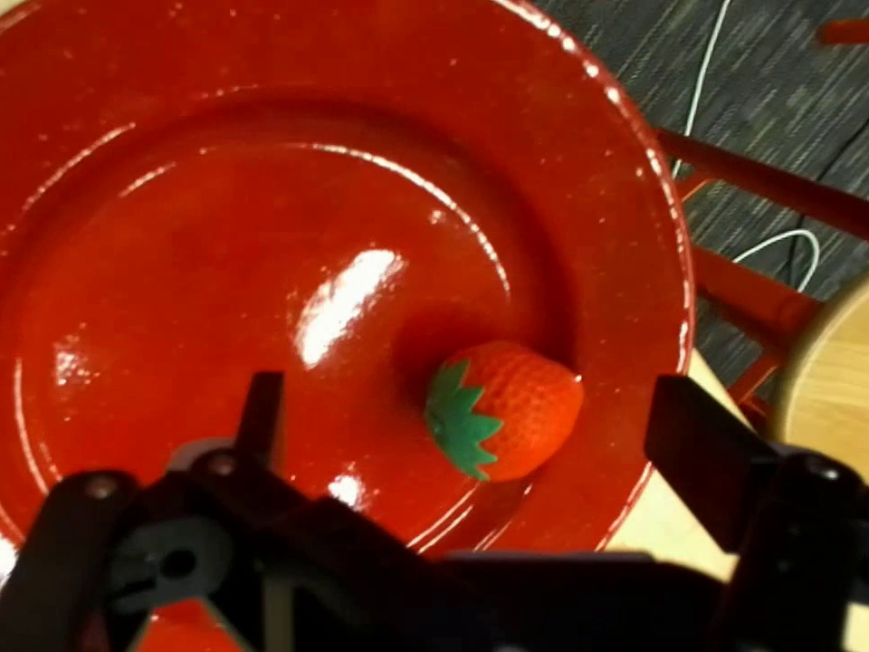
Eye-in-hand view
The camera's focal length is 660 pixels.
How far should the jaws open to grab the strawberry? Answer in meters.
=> 0.043
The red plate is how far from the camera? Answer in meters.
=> 0.184
